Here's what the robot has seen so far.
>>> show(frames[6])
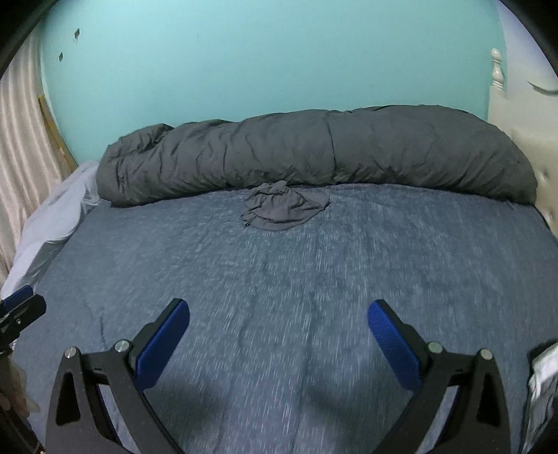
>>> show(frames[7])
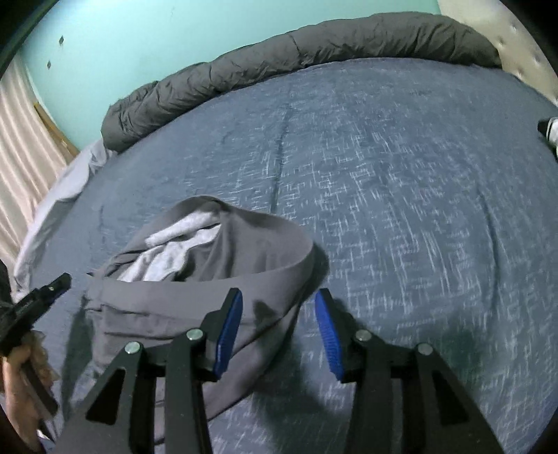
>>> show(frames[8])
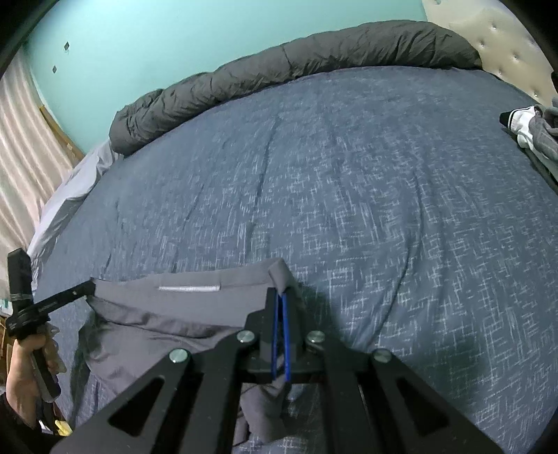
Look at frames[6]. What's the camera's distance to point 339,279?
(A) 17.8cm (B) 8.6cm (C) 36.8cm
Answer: C
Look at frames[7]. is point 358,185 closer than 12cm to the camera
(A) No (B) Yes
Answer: A
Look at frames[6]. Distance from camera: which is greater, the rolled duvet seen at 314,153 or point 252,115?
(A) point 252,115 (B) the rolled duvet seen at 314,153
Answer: A
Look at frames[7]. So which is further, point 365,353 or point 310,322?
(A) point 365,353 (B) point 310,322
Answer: B
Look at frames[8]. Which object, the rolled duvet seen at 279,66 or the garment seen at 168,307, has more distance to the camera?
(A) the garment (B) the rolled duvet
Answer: B
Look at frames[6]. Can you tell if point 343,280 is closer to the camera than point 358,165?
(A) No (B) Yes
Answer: B
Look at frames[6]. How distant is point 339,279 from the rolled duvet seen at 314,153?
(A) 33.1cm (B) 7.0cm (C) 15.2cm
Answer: A
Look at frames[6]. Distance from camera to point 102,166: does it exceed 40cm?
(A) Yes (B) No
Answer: A
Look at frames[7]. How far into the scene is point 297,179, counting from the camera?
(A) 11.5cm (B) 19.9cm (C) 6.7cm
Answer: B
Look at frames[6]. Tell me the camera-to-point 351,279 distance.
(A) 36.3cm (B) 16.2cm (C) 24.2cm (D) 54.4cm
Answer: A
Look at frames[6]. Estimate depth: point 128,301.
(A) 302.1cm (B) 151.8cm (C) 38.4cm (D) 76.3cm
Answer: C
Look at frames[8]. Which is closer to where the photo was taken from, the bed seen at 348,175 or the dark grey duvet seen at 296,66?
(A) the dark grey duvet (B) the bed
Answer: B
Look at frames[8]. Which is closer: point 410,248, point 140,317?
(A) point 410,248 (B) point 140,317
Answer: A
